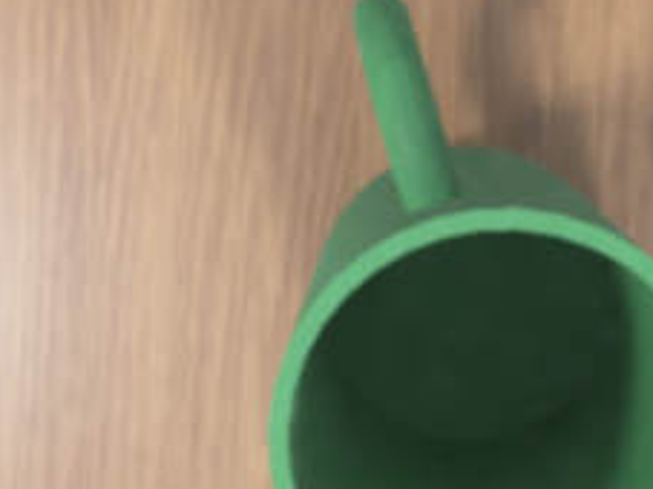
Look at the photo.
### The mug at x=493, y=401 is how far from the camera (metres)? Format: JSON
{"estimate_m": 0.313}

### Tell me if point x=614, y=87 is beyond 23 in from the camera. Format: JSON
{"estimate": false}

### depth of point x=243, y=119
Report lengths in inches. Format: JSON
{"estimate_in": 12.2}

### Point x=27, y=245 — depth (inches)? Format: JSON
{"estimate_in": 12.5}

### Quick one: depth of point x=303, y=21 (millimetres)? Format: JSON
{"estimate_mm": 306}

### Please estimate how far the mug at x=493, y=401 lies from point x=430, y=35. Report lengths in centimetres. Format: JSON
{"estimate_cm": 8.5}

